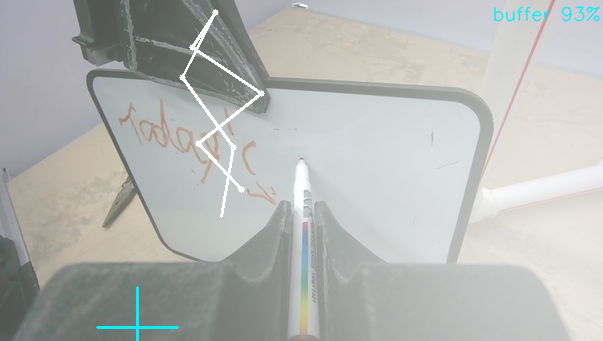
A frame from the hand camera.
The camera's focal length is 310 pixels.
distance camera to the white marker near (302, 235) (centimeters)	12
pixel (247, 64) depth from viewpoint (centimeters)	17
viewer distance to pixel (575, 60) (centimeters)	46
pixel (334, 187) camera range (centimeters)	20
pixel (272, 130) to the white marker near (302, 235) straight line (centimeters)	9
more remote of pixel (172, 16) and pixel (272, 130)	pixel (272, 130)
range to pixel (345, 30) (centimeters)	64
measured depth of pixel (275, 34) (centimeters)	69
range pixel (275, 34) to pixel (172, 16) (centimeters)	58
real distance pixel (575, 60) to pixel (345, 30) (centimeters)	39
